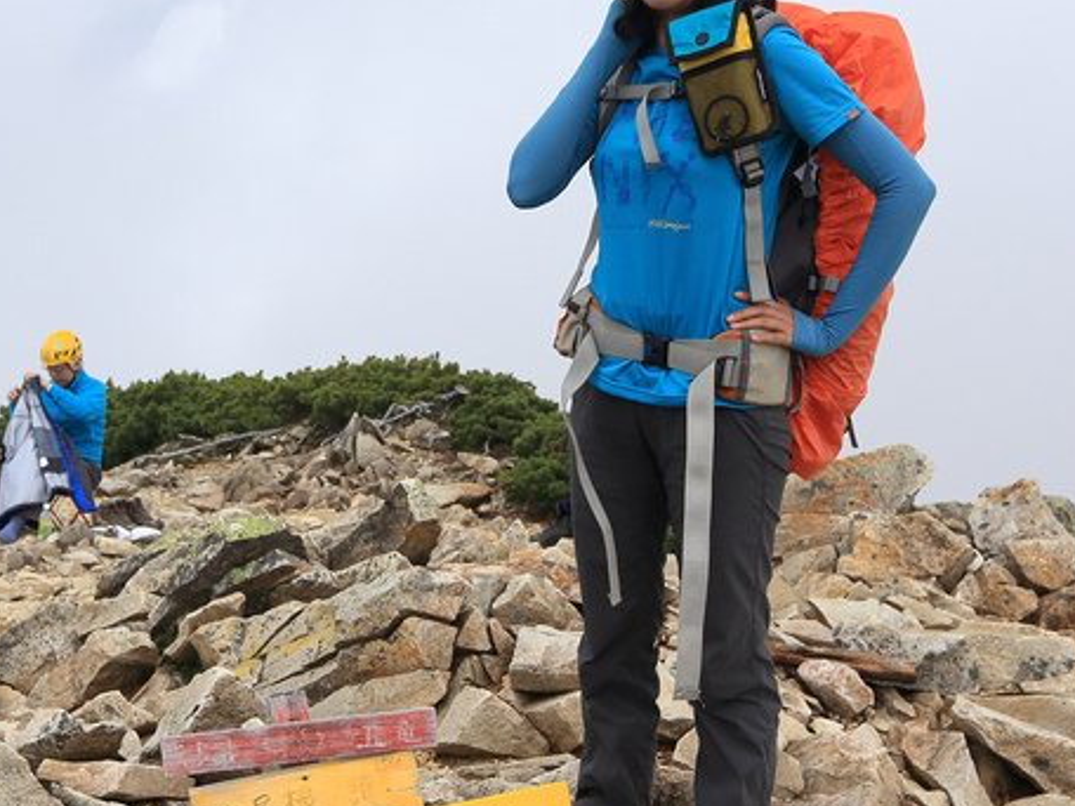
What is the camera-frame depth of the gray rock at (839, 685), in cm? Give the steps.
Opposite edges: (805, 658), (863, 717)
Physical span across the view: about 36.9 cm
Span in pixels = sqrt((863 - 805)^2 + (717 - 658)^2) = 83 px
Focal length: about 1450 px
Depth = focal length * physical span / span in pixels = 1450 * 36.9 / 83 = 644.6 cm
